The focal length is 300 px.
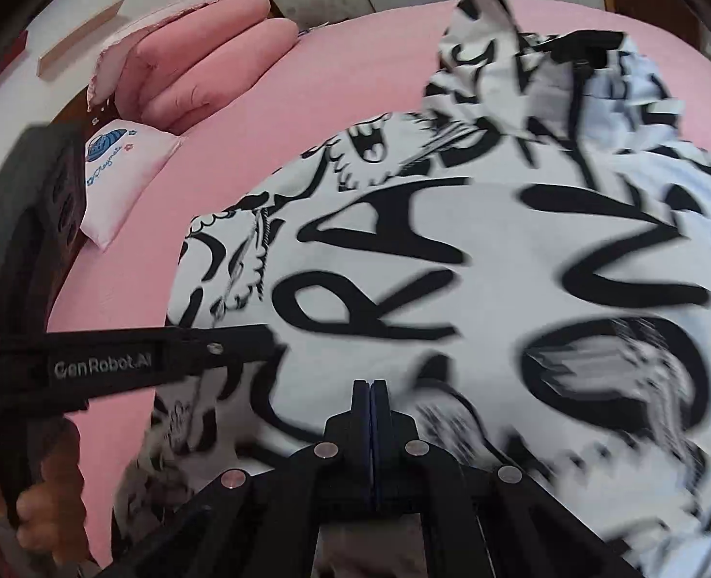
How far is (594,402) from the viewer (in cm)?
8.9

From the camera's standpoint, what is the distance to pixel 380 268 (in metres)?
0.166

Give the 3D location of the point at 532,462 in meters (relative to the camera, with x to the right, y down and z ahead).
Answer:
(0.072, 0.069, 0.089)

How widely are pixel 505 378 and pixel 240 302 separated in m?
0.171

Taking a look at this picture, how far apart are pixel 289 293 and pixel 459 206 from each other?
0.383 ft

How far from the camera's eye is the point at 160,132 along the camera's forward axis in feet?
2.209

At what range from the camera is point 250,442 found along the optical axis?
0.145 meters

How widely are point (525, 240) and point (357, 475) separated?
0.451ft

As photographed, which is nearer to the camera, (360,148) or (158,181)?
(360,148)

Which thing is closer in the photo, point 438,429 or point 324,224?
point 438,429

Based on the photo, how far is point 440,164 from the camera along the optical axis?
186mm

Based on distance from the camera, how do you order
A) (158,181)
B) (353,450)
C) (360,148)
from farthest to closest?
1. (158,181)
2. (360,148)
3. (353,450)

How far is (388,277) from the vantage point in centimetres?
16.2

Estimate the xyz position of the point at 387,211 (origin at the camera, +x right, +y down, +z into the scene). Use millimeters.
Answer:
(20, -49, 184)

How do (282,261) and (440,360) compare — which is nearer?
(440,360)

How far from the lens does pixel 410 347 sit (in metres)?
0.138

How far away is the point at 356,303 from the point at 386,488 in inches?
4.23

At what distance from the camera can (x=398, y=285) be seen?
6.17 inches

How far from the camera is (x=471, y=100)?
0.184 meters

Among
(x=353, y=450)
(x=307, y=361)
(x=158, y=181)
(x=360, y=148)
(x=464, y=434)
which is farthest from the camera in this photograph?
(x=158, y=181)

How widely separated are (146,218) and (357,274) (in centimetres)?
50.4

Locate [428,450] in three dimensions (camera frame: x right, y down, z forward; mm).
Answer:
(20, 44, 72)

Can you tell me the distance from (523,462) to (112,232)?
2.842ft
